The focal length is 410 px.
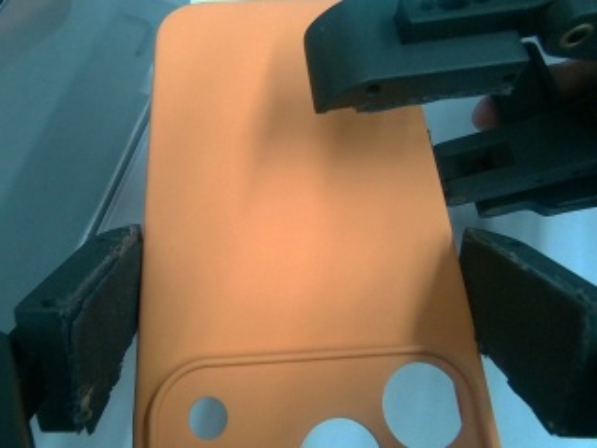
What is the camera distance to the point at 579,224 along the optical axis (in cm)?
20.6

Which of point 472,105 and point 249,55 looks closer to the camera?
point 249,55

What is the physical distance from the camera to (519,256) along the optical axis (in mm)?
78

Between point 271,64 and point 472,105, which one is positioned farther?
point 472,105

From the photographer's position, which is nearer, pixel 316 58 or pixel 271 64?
pixel 316 58

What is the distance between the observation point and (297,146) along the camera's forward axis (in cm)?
9.4

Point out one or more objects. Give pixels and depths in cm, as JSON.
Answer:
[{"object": "orange phone case", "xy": [290, 234], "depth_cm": 8.6}]

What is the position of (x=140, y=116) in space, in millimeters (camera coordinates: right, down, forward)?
(-73, -50, 183)

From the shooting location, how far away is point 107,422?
0.463 feet

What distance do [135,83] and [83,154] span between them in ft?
0.14

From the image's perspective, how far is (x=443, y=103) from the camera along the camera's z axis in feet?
0.71

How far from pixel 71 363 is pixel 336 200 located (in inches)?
2.33

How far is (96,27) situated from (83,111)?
0.05m

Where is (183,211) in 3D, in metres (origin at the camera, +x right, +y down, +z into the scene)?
(-0.025, -0.003, 0.086)

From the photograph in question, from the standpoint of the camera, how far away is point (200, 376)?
7.4cm

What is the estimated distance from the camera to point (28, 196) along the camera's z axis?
0.530ft

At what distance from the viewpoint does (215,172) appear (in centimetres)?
9.0

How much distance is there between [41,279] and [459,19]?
0.16m
